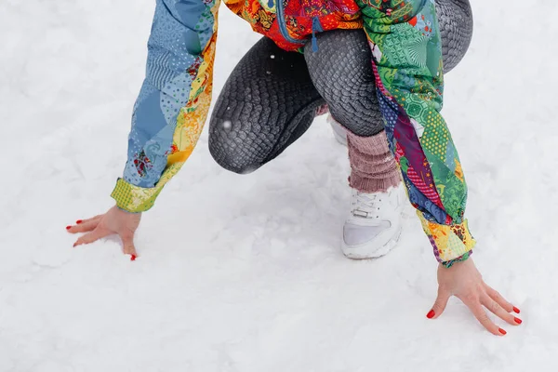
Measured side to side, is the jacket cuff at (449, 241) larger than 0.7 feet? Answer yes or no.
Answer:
No
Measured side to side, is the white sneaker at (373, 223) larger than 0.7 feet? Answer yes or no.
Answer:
No
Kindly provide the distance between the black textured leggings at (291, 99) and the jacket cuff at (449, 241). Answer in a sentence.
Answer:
distance from the black textured leggings at (291, 99) to the jacket cuff at (449, 241) is roughly 1.4 feet
